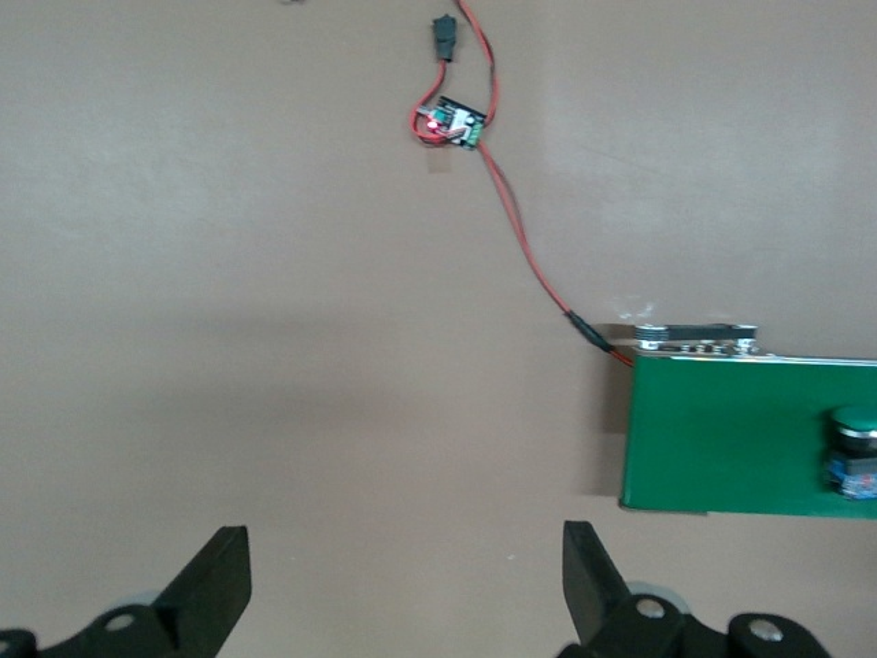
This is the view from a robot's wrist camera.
On the wrist cam picture, the small circuit board at (452, 119) is away from where the fingers aim, vertically, by two hundred thirty-six millimetres up.
The small circuit board at (452, 119) lies to the gripper's right.
The small circuit board at (452, 119) lies ahead of the gripper tips, along the gripper axis, by three hundred sixty-two millimetres.
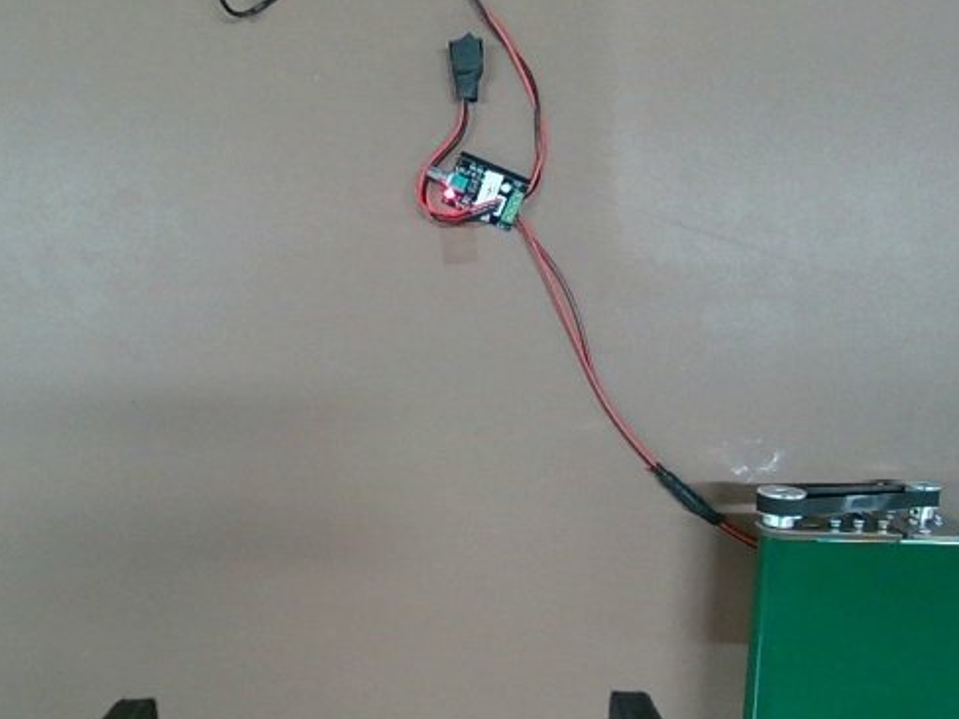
On the wrist cam picture, the small circuit board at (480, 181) is away from where the fingers aim, vertically, by one hundred eighty-nine millimetres up.
The small circuit board lies to the gripper's right.
The small circuit board lies ahead of the gripper tips, along the gripper axis, by three hundred forty millimetres.
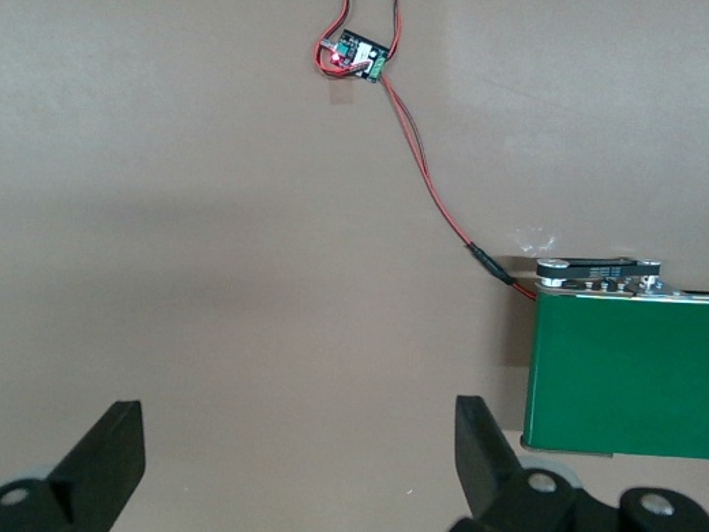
On the wrist cam picture, the small circuit board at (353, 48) is away from where the fingers aim, vertically, by one hundred eighty-seven millimetres up.
The small circuit board lies to the gripper's right.
The small circuit board lies ahead of the gripper tips, along the gripper axis, by three hundred fifty-nine millimetres.
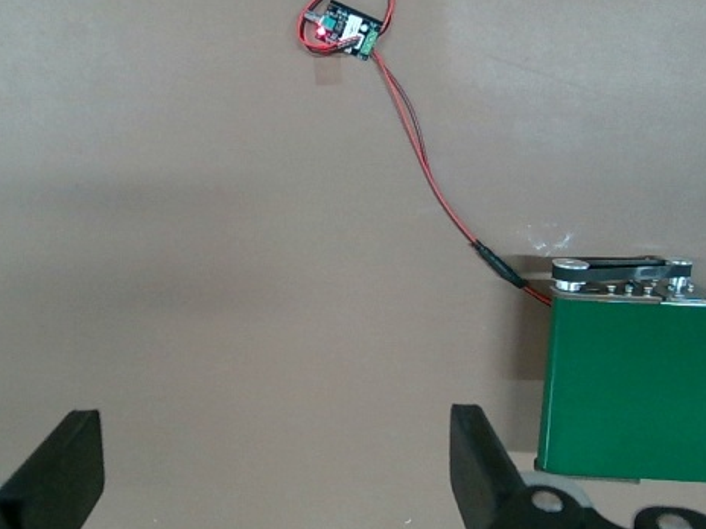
On the wrist cam picture, the small circuit board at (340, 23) is away from where the fingers aim, vertically, by one hundred seventy-nine millimetres up.
The small circuit board lies to the gripper's right.
The small circuit board lies ahead of the gripper tips, along the gripper axis, by three hundred forty-nine millimetres.
